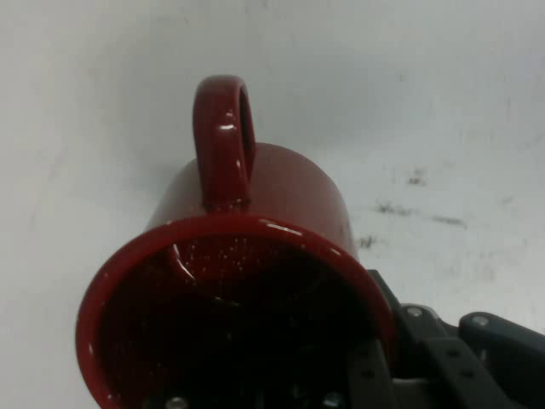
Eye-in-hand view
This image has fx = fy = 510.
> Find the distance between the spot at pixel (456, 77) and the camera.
around 262 millimetres
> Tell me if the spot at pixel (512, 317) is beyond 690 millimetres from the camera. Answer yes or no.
no
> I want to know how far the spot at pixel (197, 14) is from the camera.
around 274 millimetres
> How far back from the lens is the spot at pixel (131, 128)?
around 294 millimetres
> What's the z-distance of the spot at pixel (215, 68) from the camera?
around 279 millimetres
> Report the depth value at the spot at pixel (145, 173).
around 299 millimetres
